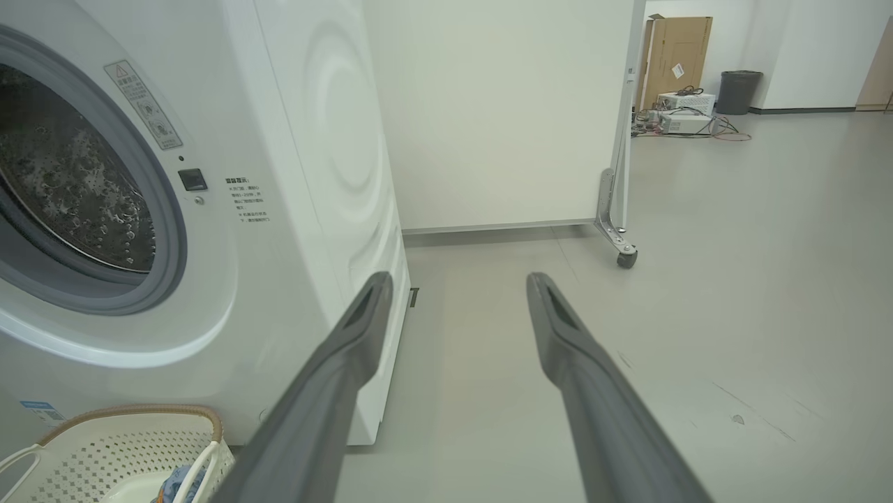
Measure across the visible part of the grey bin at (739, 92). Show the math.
True span ≈ 26.0 cm
Opposite edges: (719, 89), (754, 95)
Apparent span = √((754 − 719)² + (95 − 89)²) = 36 px
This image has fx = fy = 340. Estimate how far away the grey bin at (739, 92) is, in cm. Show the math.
Distance = focal length × true span / apparent span = 340 × 26.0 / 36 = 245.6 cm
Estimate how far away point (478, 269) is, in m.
1.069
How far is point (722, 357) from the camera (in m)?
0.671
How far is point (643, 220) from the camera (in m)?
1.236
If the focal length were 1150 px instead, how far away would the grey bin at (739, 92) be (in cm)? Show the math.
Distance = focal length × true span / apparent span = 1150 × 26.0 / 36 = 830.6 cm
